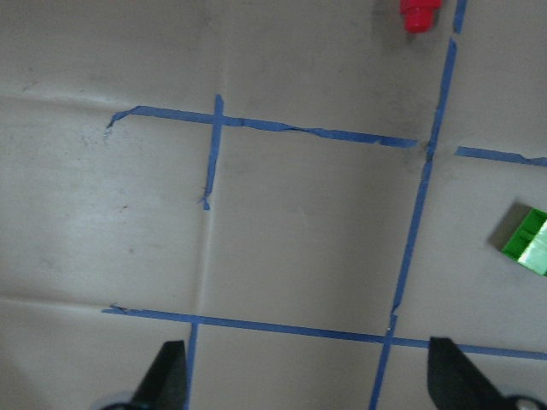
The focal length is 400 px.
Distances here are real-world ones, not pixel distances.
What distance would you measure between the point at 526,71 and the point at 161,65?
15.41 inches

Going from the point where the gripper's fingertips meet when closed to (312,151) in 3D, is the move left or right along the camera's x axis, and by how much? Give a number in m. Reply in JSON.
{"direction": "right", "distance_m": 0.027}

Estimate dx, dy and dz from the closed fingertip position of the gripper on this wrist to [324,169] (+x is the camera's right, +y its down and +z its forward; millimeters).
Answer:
(41, -97, 285)

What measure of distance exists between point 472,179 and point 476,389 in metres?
0.384

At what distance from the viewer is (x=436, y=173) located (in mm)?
447

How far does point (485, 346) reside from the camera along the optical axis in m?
0.495

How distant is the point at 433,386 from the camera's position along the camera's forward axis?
14.0 centimetres

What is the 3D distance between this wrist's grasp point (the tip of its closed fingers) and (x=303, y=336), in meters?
0.347

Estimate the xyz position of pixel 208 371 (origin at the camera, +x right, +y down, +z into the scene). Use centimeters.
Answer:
(-8.9, 21.3, 49.8)

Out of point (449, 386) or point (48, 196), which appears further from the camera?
point (48, 196)

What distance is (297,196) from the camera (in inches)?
17.74

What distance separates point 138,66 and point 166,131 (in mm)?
73

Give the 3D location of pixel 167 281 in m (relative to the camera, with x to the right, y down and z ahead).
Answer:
(-0.132, 0.094, 0.471)

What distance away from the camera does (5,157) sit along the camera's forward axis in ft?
1.431

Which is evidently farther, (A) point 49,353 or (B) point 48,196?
(A) point 49,353

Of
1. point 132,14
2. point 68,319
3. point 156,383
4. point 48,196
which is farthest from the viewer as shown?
point 68,319

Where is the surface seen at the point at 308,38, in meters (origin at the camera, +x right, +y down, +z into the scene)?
(0.031, -0.172, 0.414)

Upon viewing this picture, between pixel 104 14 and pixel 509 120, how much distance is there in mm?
448

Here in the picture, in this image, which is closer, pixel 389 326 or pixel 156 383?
pixel 156 383

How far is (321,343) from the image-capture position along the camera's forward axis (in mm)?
492

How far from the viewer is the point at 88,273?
0.468m

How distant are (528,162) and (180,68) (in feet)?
1.311

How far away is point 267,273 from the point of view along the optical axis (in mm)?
471

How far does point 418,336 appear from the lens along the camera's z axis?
491mm

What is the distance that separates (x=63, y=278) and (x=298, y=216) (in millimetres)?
289

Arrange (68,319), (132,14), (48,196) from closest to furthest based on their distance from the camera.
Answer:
(132,14) → (48,196) → (68,319)

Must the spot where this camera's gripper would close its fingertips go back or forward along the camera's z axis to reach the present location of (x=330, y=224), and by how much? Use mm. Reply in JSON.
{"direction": "forward", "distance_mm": 299}
